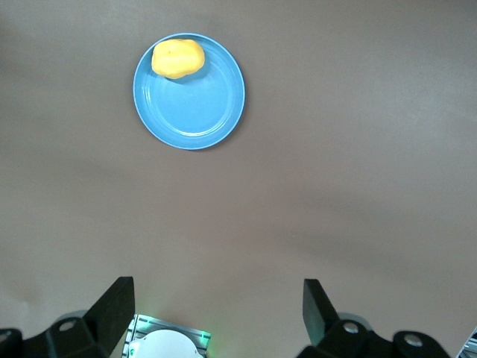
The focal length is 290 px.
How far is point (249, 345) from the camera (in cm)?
69.2
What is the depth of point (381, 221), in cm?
59.3
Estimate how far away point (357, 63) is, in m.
0.511
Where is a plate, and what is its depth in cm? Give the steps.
Location: (192, 111)
Edge pixels: (188, 33), (188, 149)
Size in pixels = 149 - 33 = 116 px
Actual size ≈ 20.3 cm
Depth = focal length * actual size / size in pixels = 290 * 20.3 / 116 = 50.8 cm
